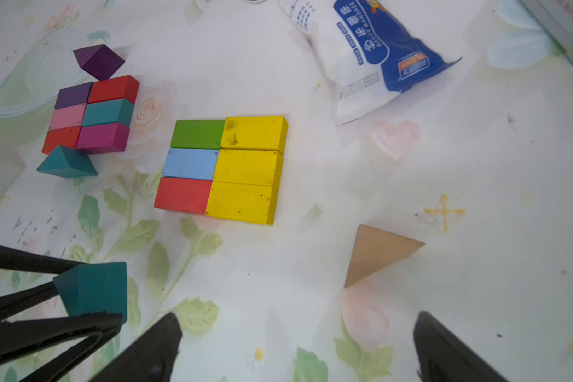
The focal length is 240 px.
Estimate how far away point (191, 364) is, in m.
0.201
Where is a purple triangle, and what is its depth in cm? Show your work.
Pixel: (98, 61)
Opposite edges: (86, 71), (107, 46)
Span in pixels = sqrt((107 - 86)^2 + (71 - 46)^2) = 33 px
Real span: about 4.1 cm
Distance from the camera = focal length * real span / span in pixels = 240 * 4.1 / 33 = 29.8 cm
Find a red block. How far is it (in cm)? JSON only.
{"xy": [181, 194], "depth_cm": 22.8}
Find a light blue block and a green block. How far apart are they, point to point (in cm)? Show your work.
Light blue block: at (190, 163), depth: about 23.4 cm
Green block: at (197, 133), depth: about 24.1 cm
Difference across the image: about 3.0 cm
Depth difference = 24.1 - 23.4 = 0.7 cm
Straight-line distance = sqrt(difference across the image^2 + depth difference^2) = sqrt(3.0^2 + 0.7^2) = 3.1 cm
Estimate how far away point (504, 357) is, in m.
0.147
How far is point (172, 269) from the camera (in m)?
0.228
